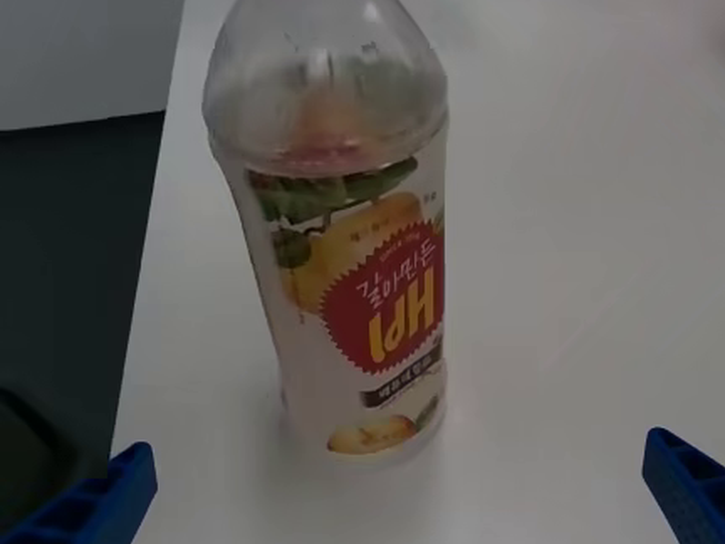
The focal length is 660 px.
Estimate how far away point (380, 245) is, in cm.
18.4
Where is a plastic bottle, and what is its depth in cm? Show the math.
Position in the image: (328, 126)
Endpoints: (212, 141), (445, 141)
Apparent size = 445 - 212 = 233 px
Actual size ~ 6.1 cm
Depth = focal length * actual size / apparent size = 660 * 6.1 / 233 = 17.3 cm
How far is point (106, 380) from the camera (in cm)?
128.9
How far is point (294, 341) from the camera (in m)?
0.210
